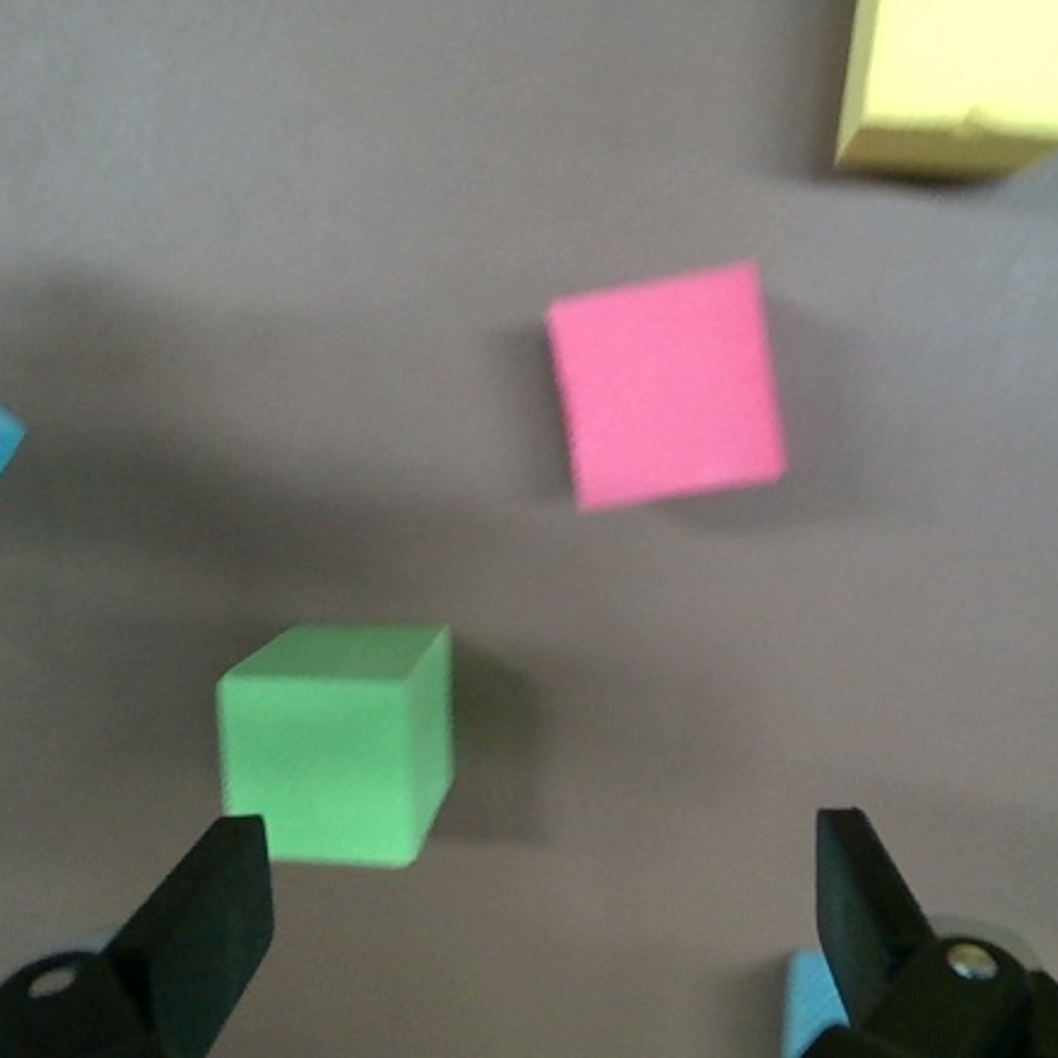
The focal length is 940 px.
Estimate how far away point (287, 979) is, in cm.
36.4
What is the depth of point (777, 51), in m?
0.30
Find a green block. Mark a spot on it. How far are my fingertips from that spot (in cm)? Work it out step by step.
Where the fingertips would meet: pixel (544, 822), depth ≈ 16.4 cm
Green block: pixel (336, 714), depth ≈ 28.0 cm
Forward = object depth - fingertip depth = 28.0 - 16.4 = 11.6 cm
Right of the fingertips ≈ -7.0 cm
Down from the fingertips ≈ 1.0 cm
Distance = sqrt(forward^2 + right^2 + down^2) = sqrt(11.6^2 + (-7.0)^2 + 1.0^2) = 13.6 cm
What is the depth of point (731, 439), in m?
0.26
